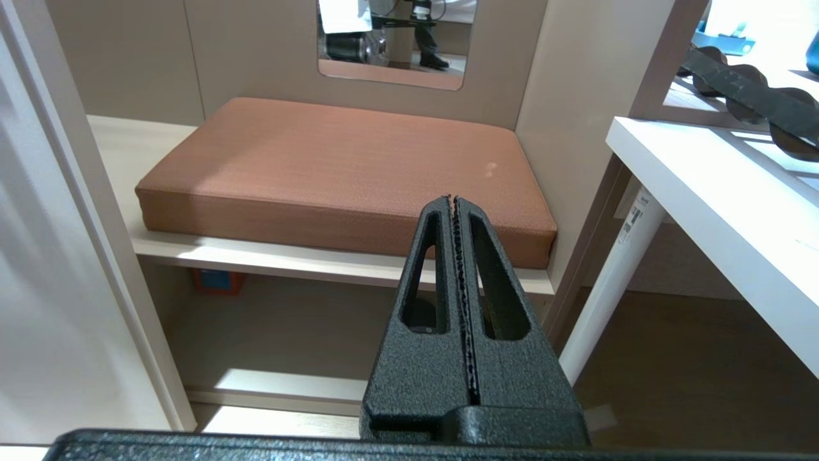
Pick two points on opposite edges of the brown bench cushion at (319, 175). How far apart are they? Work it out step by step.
True size ≈ 66.8 cm
Edge pixels: (161, 160), (544, 198)
Size in the image = sqrt((544 - 161)^2 + (198 - 160)^2) = 385 px
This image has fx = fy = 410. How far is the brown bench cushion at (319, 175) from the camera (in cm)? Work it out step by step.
Distance = focal length * true size / size in the image = 410 * 66.8 / 385 = 71.1 cm
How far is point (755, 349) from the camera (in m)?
1.202
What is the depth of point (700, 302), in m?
1.329
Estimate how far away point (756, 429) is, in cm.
99.7
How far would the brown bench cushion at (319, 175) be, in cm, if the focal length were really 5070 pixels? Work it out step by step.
Distance = focal length * true size / size in the image = 5070 * 66.8 / 385 = 879.7 cm
